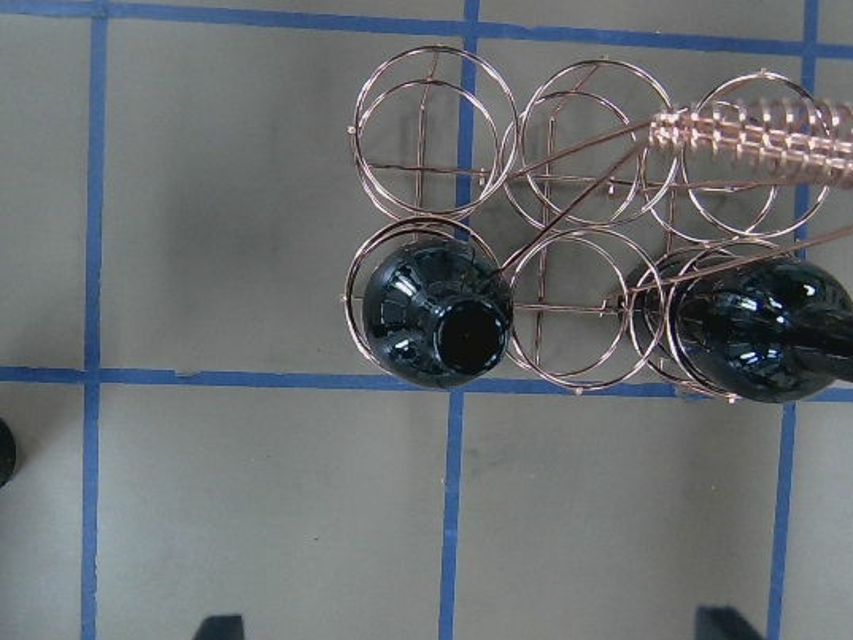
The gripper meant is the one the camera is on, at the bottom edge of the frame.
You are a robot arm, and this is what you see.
<question>find the forward offset of the wine bottle near <429, 351> from the fingertips along the gripper's axis</question>
<answer>9.8 cm</answer>
<question>Is the wine bottle near <429, 351> on the gripper's line, within 2 cm?</question>
<answer>No</answer>
